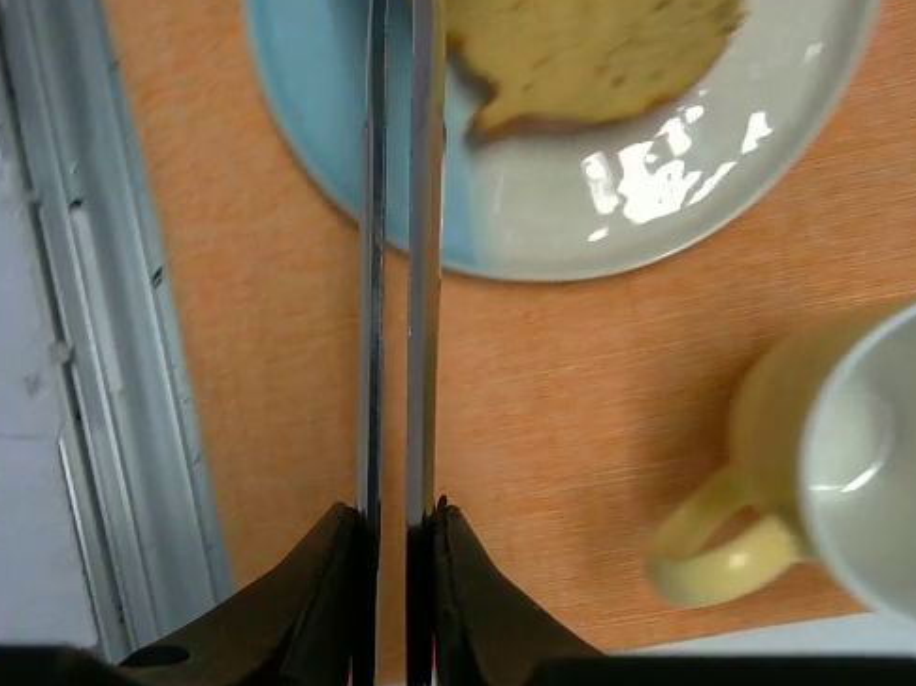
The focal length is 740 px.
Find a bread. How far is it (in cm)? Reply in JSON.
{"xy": [568, 51], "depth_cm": 22.8}
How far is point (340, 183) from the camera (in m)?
0.261
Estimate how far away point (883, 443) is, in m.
0.247
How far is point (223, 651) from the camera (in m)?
0.077
